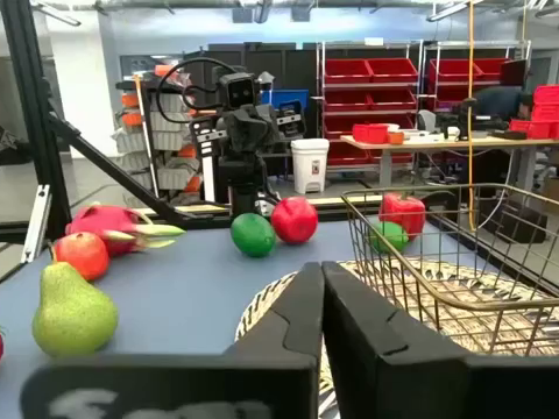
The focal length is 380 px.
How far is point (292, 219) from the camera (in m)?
0.611
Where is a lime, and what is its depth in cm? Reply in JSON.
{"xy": [253, 234], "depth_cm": 57.6}
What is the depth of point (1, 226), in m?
0.732
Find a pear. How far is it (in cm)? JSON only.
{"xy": [75, 321], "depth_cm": 35.5}
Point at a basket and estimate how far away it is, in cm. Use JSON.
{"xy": [519, 284], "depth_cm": 47.3}
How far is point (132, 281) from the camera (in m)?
0.529
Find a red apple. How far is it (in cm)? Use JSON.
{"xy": [79, 249], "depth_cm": 51.2}
